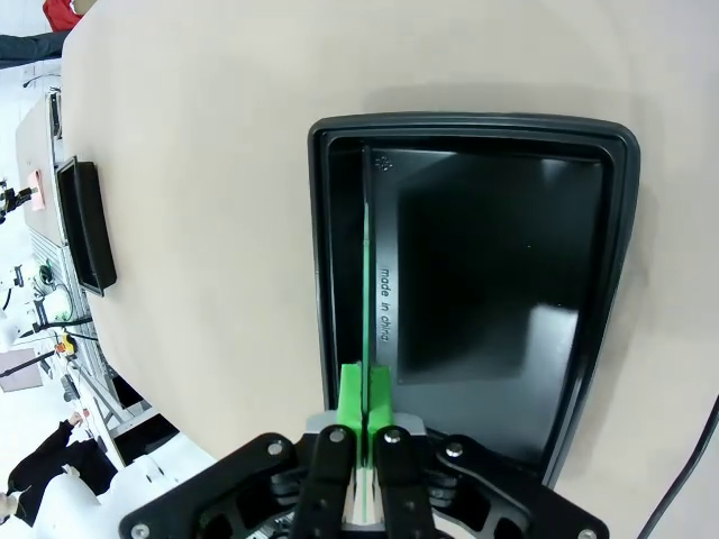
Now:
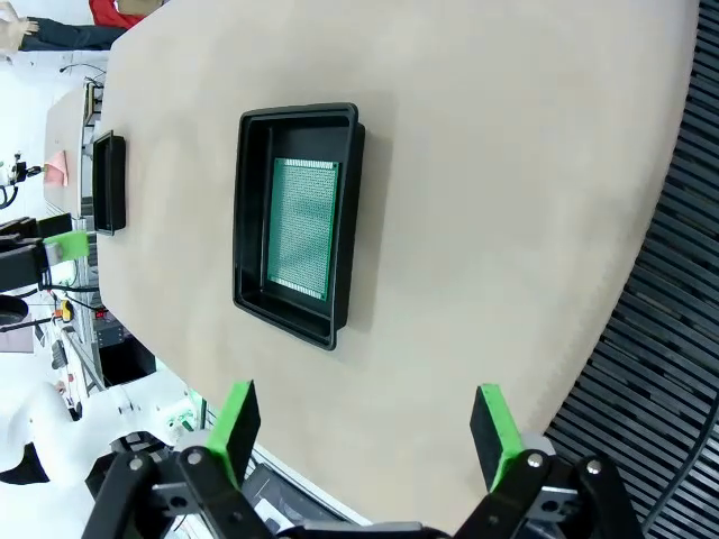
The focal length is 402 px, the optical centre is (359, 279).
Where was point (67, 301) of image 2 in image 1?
[68, 335]
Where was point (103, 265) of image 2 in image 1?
[99, 320]
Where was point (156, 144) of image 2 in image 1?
[139, 169]
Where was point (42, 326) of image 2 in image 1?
[47, 359]
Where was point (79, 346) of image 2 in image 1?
[89, 378]
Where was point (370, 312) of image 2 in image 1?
[581, 454]
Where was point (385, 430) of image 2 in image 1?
out of view
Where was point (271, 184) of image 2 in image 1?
[373, 246]
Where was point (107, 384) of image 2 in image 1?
[124, 406]
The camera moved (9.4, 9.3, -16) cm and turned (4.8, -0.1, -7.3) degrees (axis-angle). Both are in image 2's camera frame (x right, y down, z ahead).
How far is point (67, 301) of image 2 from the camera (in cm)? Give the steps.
Same point in image 1: (68, 335)
Lens distortion: too large to triangulate
Depth ≈ 160.6 cm
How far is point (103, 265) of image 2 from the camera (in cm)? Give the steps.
Same point in image 1: (99, 320)
Lens distortion: too large to triangulate
Depth ≈ 74.8 cm
